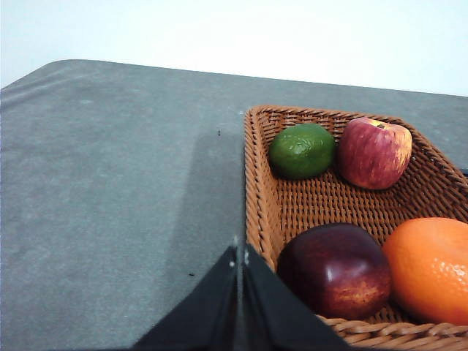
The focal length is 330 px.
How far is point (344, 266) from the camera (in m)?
0.191
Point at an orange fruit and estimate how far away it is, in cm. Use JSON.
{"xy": [426, 248], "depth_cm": 21.1}
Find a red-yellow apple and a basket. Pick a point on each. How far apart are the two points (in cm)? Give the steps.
Red-yellow apple: at (374, 148), depth ≈ 32.4 cm
Basket: at (283, 208), depth ≈ 32.2 cm
Difference in the image plane ≈ 10.6 cm
Depth difference = 32.4 - 32.2 = 0.2 cm
Total distance = √(difference in the image plane² + depth difference²) = √(10.6² + 0.2²) = 10.6 cm
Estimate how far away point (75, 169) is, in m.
0.364
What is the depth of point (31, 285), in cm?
23.8
